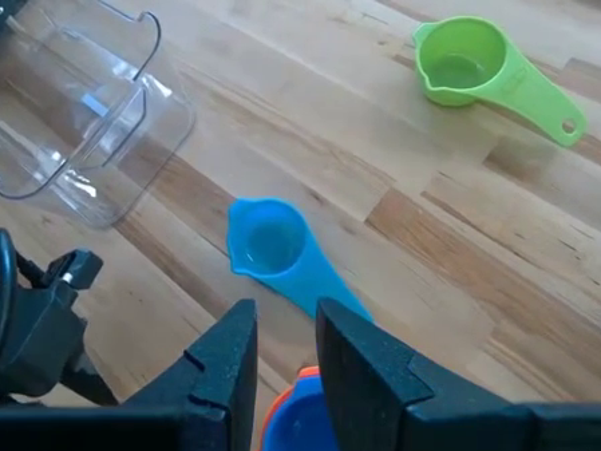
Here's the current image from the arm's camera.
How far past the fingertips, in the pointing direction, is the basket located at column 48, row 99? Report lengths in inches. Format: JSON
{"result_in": 15.2}
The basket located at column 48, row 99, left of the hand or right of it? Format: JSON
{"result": "left"}
